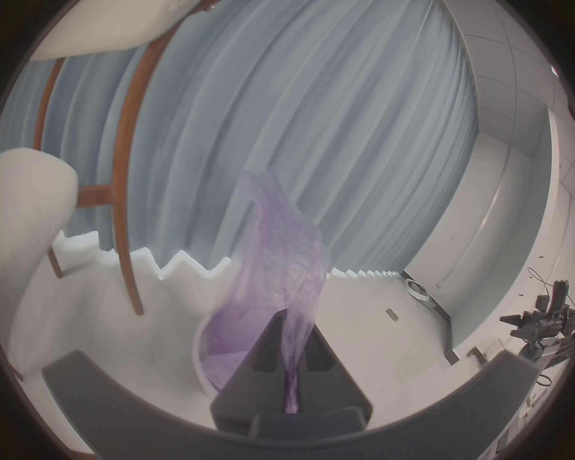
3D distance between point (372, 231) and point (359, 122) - 72 cm.
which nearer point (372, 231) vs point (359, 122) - Point (359, 122).
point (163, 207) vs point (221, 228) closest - Point (163, 207).
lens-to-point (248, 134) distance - 41 cm.
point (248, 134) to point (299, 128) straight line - 19 cm.
